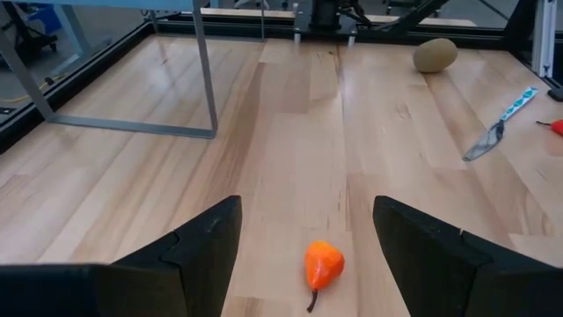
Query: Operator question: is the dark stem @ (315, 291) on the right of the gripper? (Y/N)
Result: Y
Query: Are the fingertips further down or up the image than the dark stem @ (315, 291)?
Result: In the image, the fingertips appear further up.
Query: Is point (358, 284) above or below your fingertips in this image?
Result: In the image, point (358, 284) is below the fingertips.
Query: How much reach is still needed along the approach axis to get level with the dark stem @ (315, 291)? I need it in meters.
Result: I'd say 0.068 meters.
